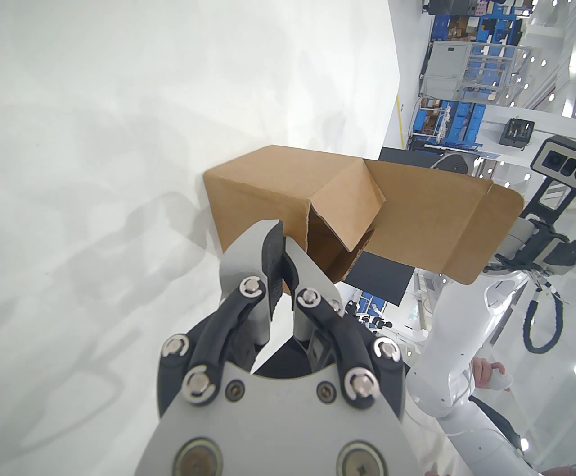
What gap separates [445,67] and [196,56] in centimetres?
656.9

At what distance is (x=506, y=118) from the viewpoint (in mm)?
5241

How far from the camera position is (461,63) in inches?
161.04

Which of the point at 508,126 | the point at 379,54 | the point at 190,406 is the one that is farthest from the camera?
the point at 508,126

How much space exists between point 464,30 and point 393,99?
8.47m

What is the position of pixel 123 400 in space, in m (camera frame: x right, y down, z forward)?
(-0.113, 0.115, 0.145)

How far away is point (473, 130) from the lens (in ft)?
18.35

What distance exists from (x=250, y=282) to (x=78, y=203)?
0.292ft

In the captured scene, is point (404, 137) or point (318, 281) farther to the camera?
point (404, 137)

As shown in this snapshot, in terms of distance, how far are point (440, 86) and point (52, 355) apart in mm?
6905

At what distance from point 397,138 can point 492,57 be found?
306.7cm

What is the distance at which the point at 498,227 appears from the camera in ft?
0.43

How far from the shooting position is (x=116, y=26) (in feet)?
0.27

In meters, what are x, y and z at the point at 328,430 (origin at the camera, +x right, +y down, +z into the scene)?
(0.012, 0.047, 0.051)

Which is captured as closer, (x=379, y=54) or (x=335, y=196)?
(x=335, y=196)

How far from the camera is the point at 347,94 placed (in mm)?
291

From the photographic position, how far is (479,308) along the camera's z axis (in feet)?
1.02

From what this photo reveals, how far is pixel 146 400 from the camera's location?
16.3 centimetres

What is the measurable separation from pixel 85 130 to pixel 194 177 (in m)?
0.06

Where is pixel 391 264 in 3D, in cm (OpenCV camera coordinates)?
(55.3, 12.0, 106.1)

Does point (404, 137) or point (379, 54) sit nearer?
point (379, 54)

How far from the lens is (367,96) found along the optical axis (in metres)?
0.35

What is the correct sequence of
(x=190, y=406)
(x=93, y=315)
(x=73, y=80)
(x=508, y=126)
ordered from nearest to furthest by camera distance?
(x=190, y=406) < (x=73, y=80) < (x=93, y=315) < (x=508, y=126)
